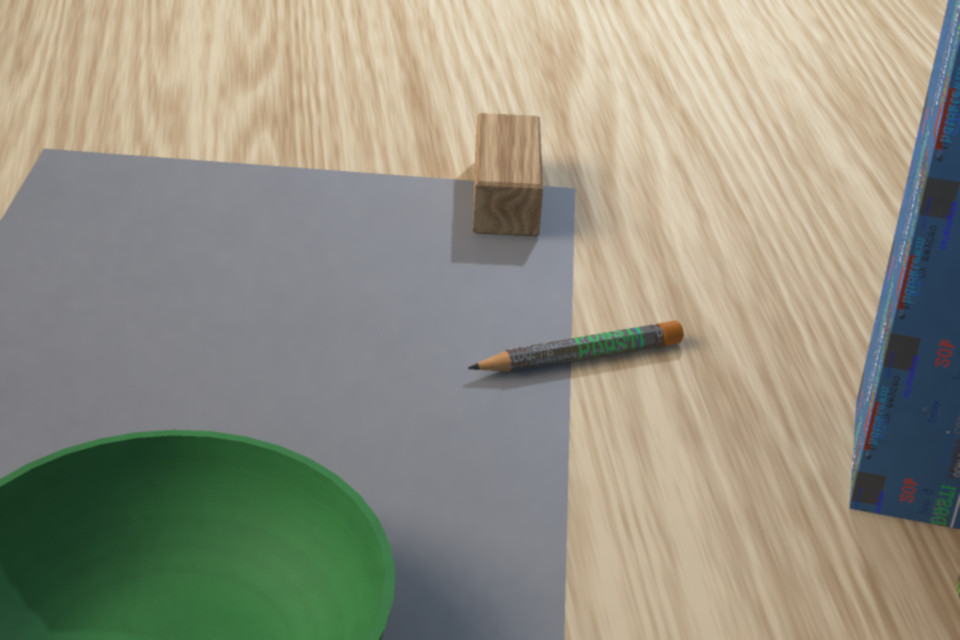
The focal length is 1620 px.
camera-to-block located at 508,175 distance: 0.700m
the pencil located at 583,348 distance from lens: 0.629m
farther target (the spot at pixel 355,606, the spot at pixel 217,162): The spot at pixel 217,162
